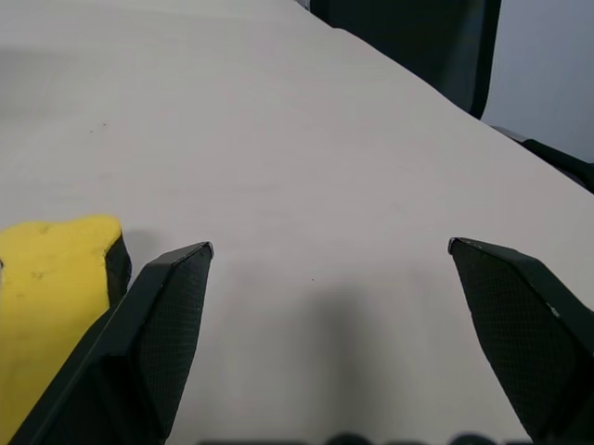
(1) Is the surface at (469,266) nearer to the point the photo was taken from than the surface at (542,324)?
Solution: no
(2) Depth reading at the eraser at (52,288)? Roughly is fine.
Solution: about 103 mm
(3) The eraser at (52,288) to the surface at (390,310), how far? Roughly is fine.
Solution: about 107 mm
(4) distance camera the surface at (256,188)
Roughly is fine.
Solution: about 169 mm
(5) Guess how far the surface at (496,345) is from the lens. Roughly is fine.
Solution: about 82 mm
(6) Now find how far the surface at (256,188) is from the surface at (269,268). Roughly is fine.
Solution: about 49 mm
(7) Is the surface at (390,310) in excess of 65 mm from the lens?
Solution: yes
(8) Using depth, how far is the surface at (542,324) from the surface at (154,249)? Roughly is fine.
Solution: about 115 mm
